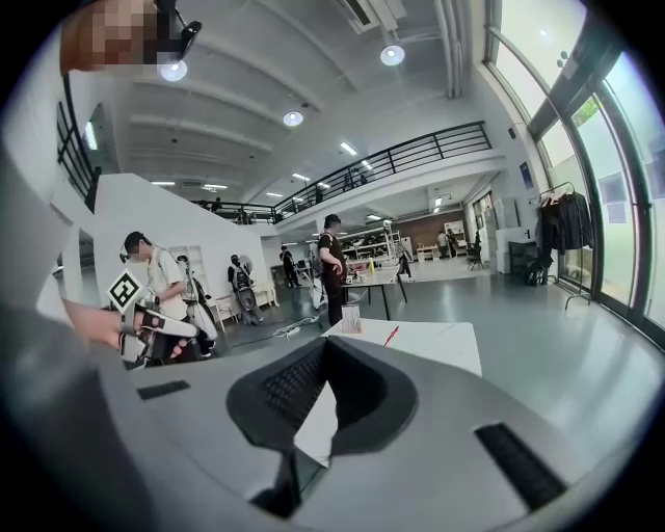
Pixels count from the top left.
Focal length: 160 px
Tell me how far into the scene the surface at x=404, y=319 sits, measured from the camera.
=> The camera is 83.1 in from the surface at x=404, y=319.
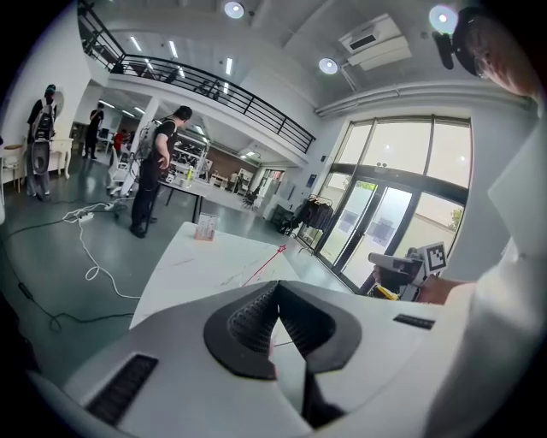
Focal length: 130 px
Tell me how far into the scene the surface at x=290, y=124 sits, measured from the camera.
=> The camera is 155.3 in from the surface at x=290, y=124.
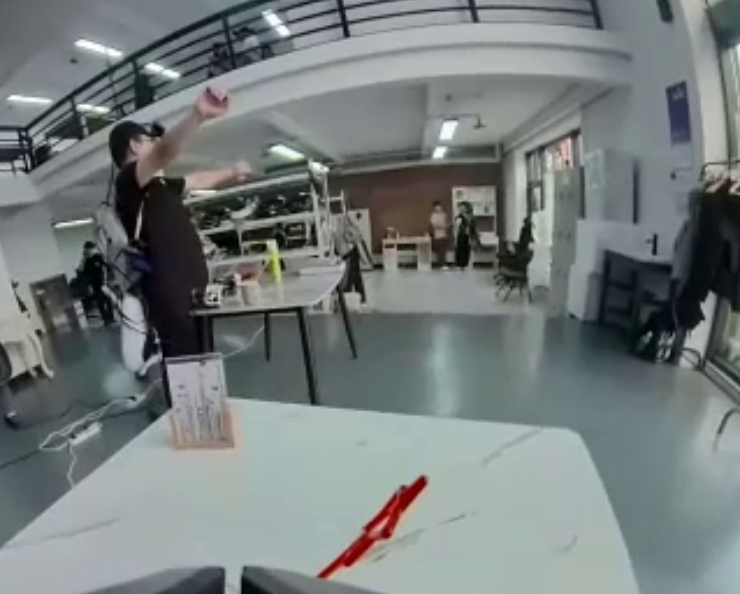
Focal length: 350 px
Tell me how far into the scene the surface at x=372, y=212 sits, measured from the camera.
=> The camera is 249.4 in from the surface at x=372, y=212.
